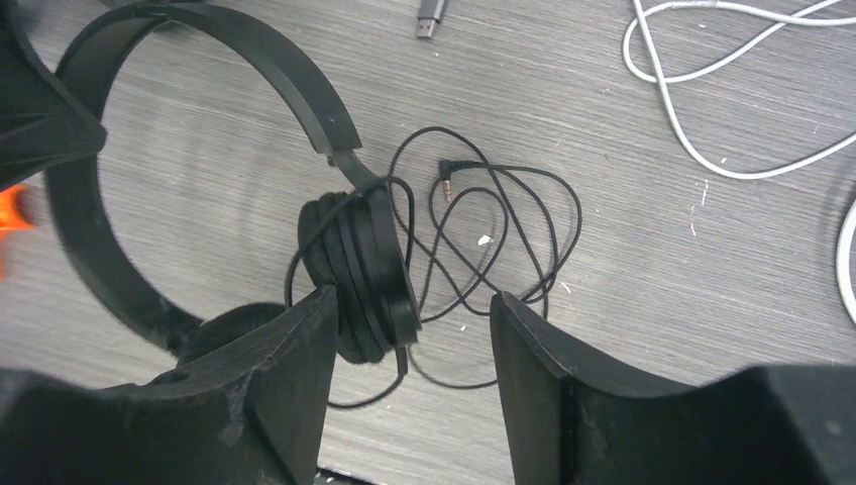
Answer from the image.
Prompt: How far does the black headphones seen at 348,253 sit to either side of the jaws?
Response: 2.2 cm left.

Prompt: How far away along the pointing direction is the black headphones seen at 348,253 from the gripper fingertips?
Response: 1.3 cm.

